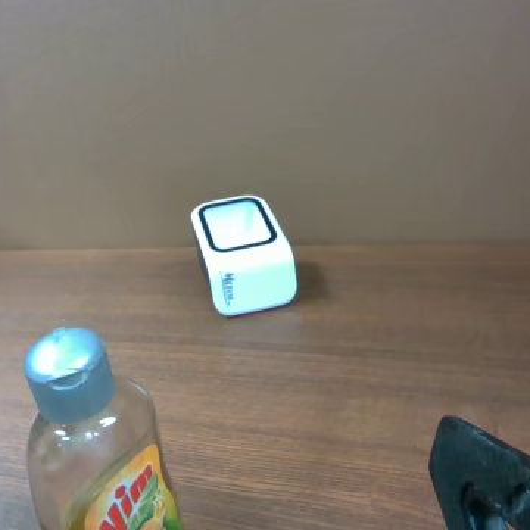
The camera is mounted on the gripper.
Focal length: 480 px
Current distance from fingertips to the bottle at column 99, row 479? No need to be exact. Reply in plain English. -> I'd put it at 4 inches.
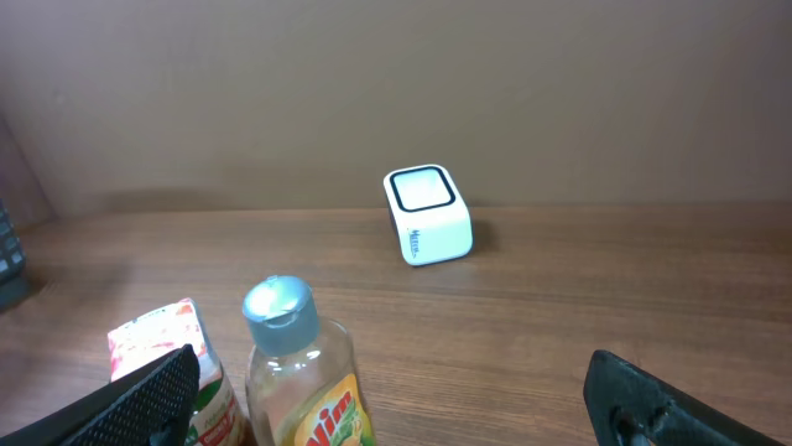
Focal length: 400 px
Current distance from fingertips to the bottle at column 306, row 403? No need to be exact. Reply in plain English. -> I'd put it at 4 inches.
